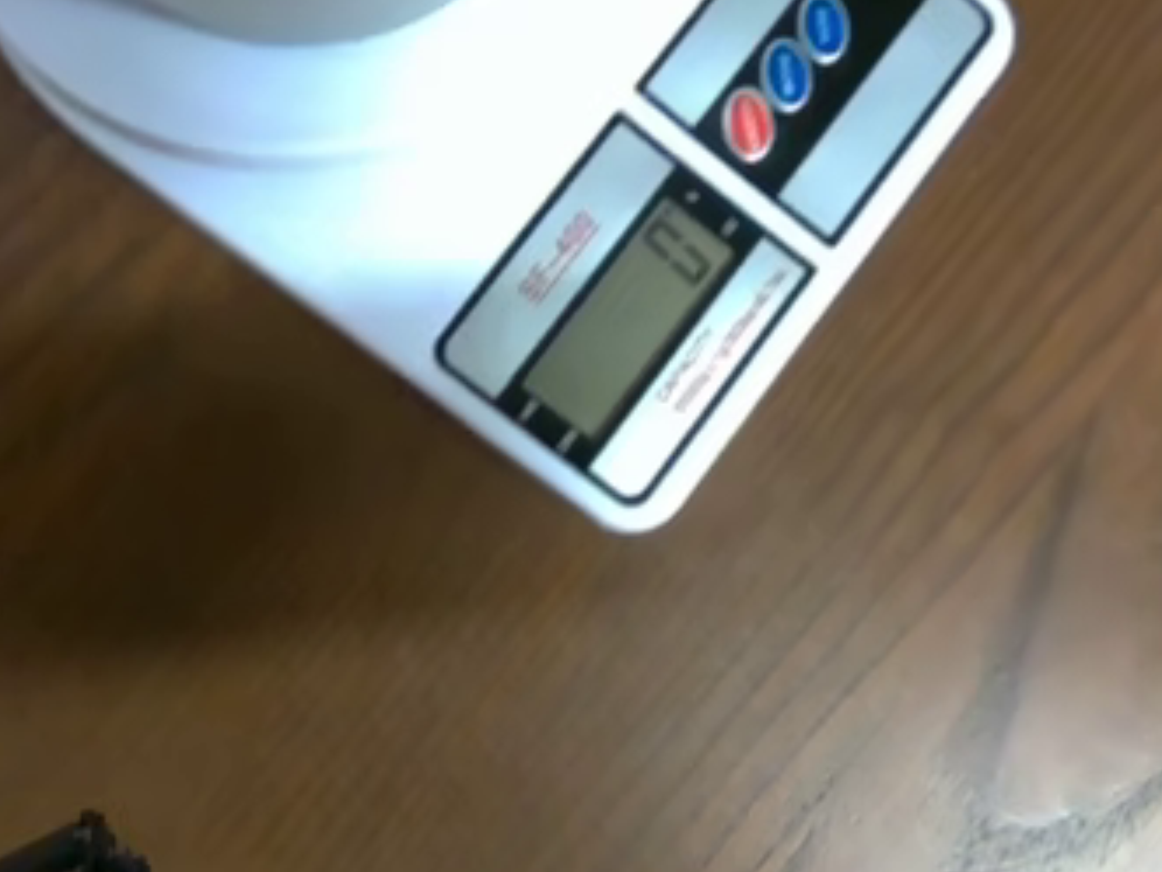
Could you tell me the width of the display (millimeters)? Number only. 19
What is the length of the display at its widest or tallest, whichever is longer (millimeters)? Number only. 51
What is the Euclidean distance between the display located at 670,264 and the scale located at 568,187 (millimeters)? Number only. 27
